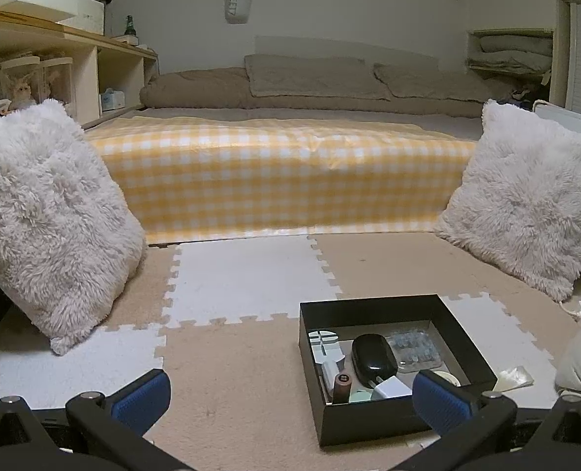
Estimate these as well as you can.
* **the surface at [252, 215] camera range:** 80 cm.
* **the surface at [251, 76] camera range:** 176 cm.
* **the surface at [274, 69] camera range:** 182 cm.
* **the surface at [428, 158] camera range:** 78 cm.
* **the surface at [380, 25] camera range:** 198 cm.
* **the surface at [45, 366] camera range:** 42 cm.
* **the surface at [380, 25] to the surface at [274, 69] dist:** 78 cm.
